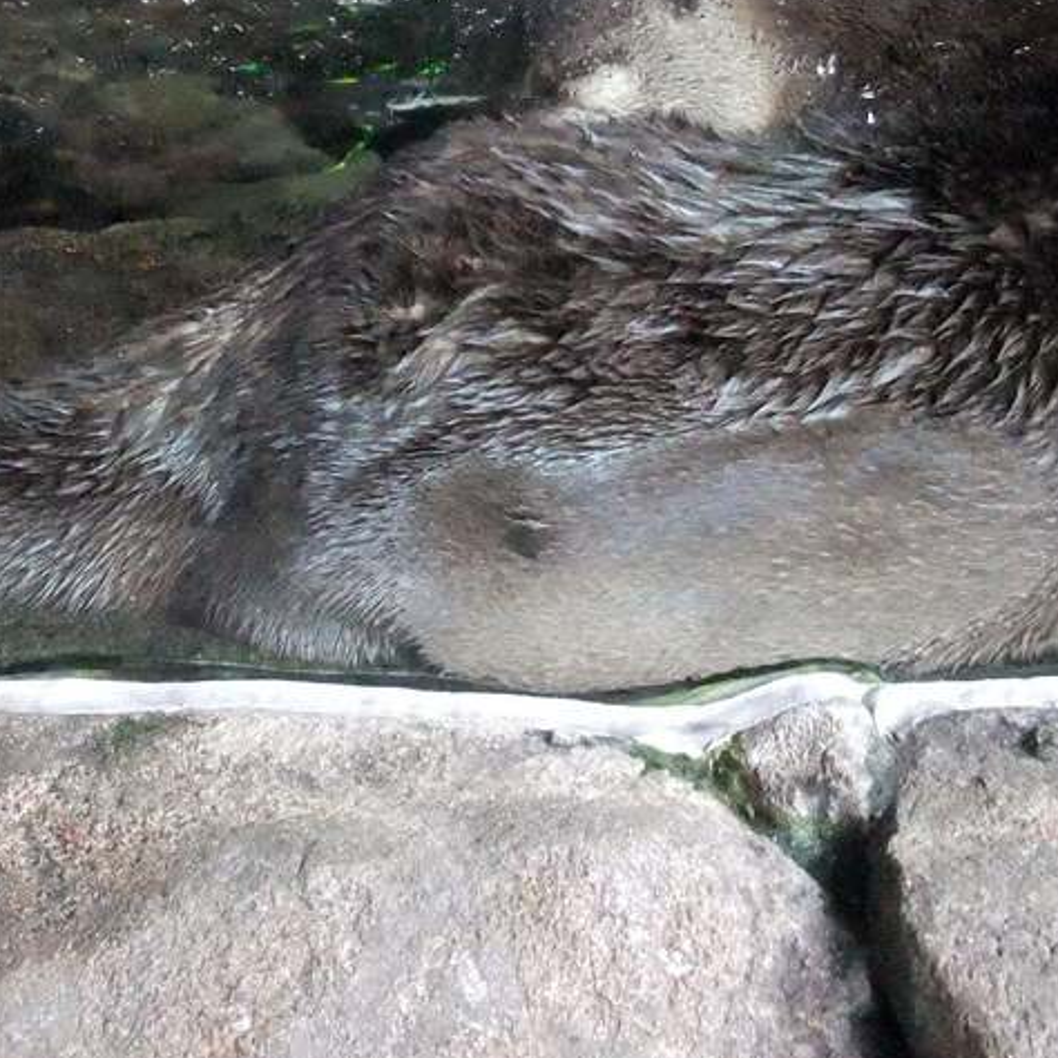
What is the distance between the camera and the gray stone at column 809, row 777? -> About 677mm.
Checking: how far is point column 840, row 364 from my camera right now? -> About 780mm.
Is point column 570, row 621 or is point column 869, row 34 the farther one from the camera? -> Point column 869, row 34.
So how far away from us is point column 467, row 219 in this picture? -> About 833mm.
what's the real distance point column 467, row 219 to the gray stone at column 809, row 777 -> About 253mm.
How far does point column 869, row 34 sit from point column 840, row 364? -> About 197mm.
